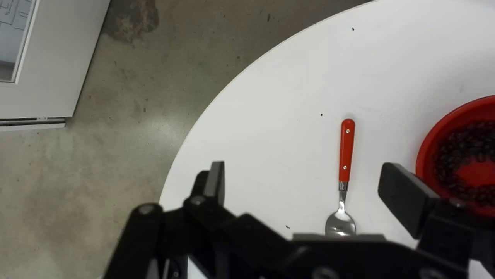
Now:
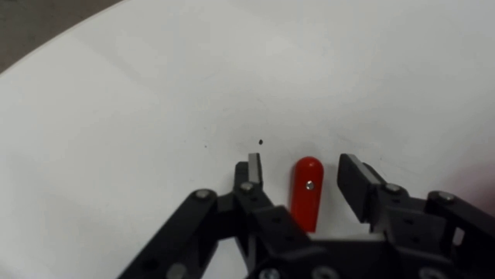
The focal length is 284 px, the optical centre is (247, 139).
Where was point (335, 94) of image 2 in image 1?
[358, 87]
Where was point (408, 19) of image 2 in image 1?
[393, 41]
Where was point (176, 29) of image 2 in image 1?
[280, 70]
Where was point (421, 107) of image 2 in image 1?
[404, 86]
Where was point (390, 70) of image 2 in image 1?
[386, 70]
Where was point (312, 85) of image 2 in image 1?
[346, 84]
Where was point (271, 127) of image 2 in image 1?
[328, 107]
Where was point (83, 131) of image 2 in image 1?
[249, 121]
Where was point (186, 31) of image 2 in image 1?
[284, 70]
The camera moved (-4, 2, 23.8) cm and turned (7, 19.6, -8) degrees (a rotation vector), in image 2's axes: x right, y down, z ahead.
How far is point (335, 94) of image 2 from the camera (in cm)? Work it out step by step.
Same point in image 1: (358, 87)
Lens distortion: small
With the camera's turn undone = (358, 87) rotated by (-7, -19.6, 8) degrees = (258, 133)
Shift in x = 258 - 335 = -77 px
Pixels from centre = 258 - 247 = 11 px
Depth = (focal length * move right - pixels from centre * move ahead) / shift = (284 * (-4) - 11 * 23.8) / (-77) = (-1136 - 261.8) / (-77) = -1397.8 / (-77) = 18.2 cm
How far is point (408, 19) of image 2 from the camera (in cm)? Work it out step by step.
Same point in image 1: (393, 41)
Lens distortion: small
With the camera's turn undone = (393, 41) rotated by (-7, -19.6, 8) degrees = (291, 99)
Shift in x = 291 - 408 = -117 px
Pixels from centre = 291 - 247 = 44 px
Depth = (focal length * move right - pixels from centre * move ahead) / shift = (284 * (-4) - 44 * 23.8) / (-117) = (-1136 - 1047.2) / (-117) = -2183.2 / (-117) = 18.7 cm
